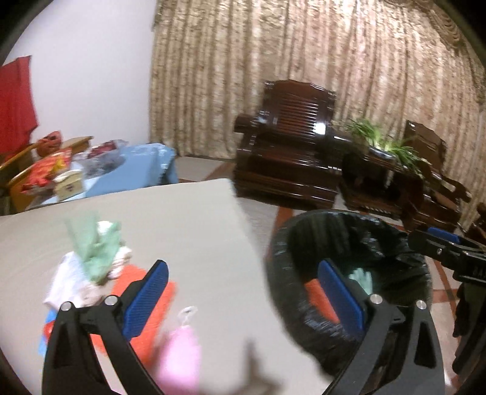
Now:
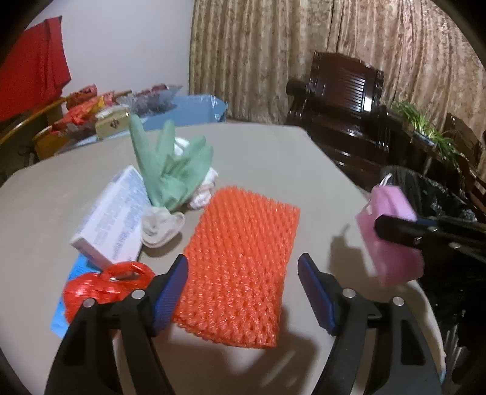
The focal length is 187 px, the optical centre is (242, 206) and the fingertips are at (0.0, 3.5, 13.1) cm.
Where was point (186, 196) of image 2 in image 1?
[103, 273]
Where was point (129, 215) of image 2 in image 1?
[74, 286]
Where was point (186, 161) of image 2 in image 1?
[103, 245]
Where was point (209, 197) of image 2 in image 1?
[122, 270]
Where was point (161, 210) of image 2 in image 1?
[89, 284]
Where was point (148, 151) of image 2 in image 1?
[78, 240]
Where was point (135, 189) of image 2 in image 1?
[75, 268]
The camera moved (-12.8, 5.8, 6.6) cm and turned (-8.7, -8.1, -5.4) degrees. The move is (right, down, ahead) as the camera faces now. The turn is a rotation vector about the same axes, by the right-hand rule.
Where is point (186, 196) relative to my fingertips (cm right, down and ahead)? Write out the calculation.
Match in image 1: (103, 273)
Lens distortion: too large to triangulate
Depth: about 19.1 cm
Right of the camera: about -5.9 cm
Down from the camera: about -1.1 cm
Offset = (right, down, depth) - fingertips = (-5.9, -1.1, 19.1) - (0.0, 3.5, 13.1) = (-5.9, -4.6, 6.0) cm
Would closing now pinch that exact spot? no
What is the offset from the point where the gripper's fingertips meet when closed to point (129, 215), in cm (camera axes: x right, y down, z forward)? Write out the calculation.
Match in image 1: (74, 286)
Lens distortion: too large to triangulate
Depth: about 15.2 cm
Right of the camera: about -10.6 cm
Down from the camera: about 0.8 cm
Offset = (right, down, depth) - fingertips = (-10.6, 0.8, 15.2) - (0.0, 3.5, 13.1) = (-10.6, -2.7, 2.1) cm
Would closing now pinch that exact spot? no
